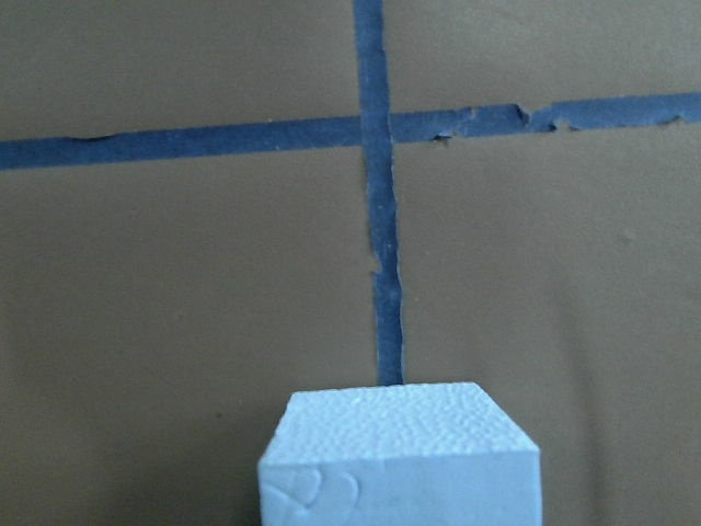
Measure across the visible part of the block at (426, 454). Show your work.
Actual span ≈ 6.0 cm
Edge pixels: (264, 454), (539, 454)
Span in the image = 539 − 264 = 275 px
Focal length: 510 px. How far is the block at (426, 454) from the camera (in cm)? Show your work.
Depth = focal length × actual span ÷ span in the image = 510 × 6.0 ÷ 275 = 11.1 cm
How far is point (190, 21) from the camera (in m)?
0.170
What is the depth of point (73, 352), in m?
0.172
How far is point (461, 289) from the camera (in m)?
0.169
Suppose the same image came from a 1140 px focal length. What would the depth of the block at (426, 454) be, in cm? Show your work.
Depth = focal length × actual span ÷ span in the image = 1140 × 6.0 ÷ 275 = 24.9 cm
